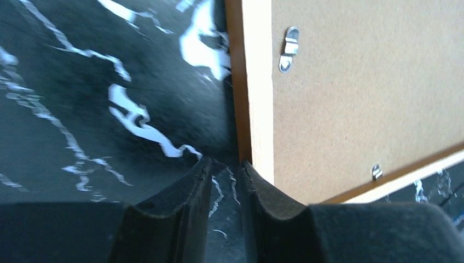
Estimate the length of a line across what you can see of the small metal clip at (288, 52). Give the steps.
Actual size ≈ 2.6 cm
Edge pixels: (284, 72), (295, 27)
Size in pixels = √((295 - 284)² + (72 - 27)²) = 46 px
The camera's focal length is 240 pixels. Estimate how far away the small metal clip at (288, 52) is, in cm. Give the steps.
Distance = focal length · actual size / size in pixels = 240 · 2.6 / 46 = 13.6 cm
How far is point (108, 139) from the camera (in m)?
0.123
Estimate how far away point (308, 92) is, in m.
0.156
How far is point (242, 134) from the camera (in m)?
0.144
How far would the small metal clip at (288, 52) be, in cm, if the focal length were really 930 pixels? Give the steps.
Distance = focal length · actual size / size in pixels = 930 · 2.6 / 46 = 52.6 cm
